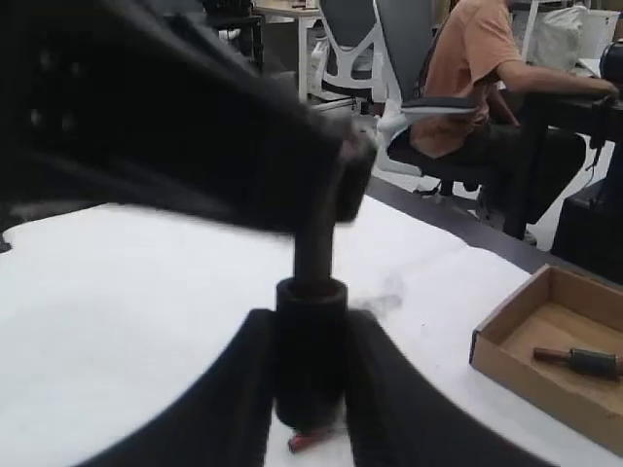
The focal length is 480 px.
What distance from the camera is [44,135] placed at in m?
0.10

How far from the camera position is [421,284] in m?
0.55

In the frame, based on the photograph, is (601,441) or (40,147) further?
(601,441)

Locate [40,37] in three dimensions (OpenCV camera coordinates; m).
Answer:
(-0.056, -0.036, 0.099)

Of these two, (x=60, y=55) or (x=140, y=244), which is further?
(x=140, y=244)

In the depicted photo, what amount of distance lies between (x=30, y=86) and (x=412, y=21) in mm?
1892

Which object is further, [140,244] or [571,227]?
[571,227]

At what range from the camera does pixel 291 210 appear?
4.03 inches

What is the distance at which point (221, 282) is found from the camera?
21.72 inches

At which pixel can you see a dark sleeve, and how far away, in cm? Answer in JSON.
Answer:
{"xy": [310, 336], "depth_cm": 10.7}

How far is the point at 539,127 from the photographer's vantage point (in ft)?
4.48

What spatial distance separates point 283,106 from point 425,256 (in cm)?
52.9

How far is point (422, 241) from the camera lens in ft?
2.08

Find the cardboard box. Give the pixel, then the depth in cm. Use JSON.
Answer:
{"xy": [506, 365], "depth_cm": 41.1}

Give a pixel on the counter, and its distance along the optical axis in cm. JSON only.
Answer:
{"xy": [118, 293], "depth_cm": 53.6}

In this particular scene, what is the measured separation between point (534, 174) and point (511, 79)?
0.30 meters

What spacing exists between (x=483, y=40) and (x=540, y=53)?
4.09 metres

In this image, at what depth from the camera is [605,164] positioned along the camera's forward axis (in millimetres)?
1854

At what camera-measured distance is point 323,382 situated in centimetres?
11.0

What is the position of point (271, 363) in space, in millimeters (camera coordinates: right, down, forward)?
(-9, 32, 103)
